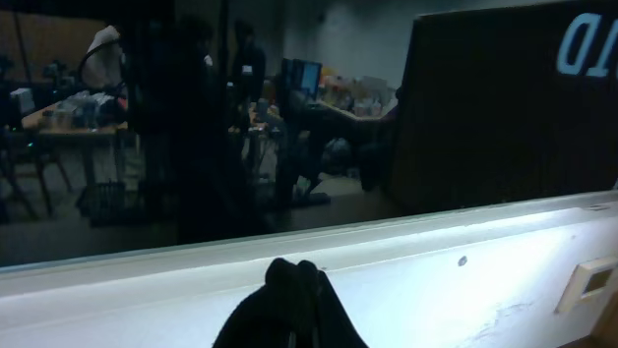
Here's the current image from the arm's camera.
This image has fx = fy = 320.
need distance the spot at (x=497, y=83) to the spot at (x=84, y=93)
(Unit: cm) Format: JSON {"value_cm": 51}
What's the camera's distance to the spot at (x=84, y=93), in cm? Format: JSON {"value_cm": 29}
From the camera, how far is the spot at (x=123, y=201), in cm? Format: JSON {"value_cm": 34}
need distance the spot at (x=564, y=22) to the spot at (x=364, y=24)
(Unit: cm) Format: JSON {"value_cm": 31}
